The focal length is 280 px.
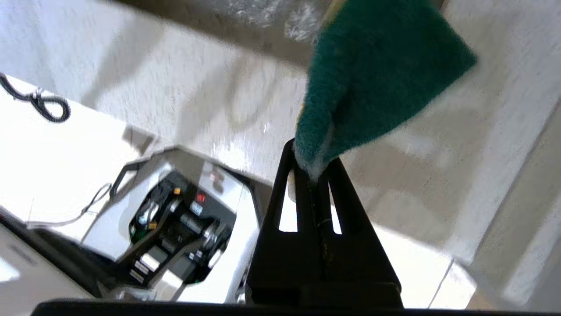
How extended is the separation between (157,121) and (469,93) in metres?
0.27

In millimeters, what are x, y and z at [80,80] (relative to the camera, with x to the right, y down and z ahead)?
(-195, -77, 270)

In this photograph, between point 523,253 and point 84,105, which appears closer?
point 523,253

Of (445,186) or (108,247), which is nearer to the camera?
(445,186)

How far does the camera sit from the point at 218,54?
24.7 cm

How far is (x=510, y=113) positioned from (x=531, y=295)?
0.428 feet

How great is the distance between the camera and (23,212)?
134.8cm

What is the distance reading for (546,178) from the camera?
191 millimetres

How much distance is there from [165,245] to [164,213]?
4.64 inches

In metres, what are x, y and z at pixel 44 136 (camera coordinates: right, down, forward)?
(-1.087, -0.108, 1.273)

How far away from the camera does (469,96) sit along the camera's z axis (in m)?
0.22

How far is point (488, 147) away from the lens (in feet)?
0.73

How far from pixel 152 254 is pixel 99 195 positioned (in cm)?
52.4

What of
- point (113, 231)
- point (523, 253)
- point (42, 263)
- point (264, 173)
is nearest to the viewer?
point (523, 253)

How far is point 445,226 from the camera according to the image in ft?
0.77

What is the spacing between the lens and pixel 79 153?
1260mm

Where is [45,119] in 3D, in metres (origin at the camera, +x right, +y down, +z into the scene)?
(-1.071, -0.184, 1.260)

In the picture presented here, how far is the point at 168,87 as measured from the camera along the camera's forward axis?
25.8 centimetres

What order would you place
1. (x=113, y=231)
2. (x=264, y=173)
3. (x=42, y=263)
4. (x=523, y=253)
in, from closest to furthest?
(x=523, y=253)
(x=264, y=173)
(x=42, y=263)
(x=113, y=231)

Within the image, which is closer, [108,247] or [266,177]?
[266,177]

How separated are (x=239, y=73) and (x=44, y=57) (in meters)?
0.20

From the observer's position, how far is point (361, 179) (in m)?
0.24

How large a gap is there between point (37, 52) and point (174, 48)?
0.474ft
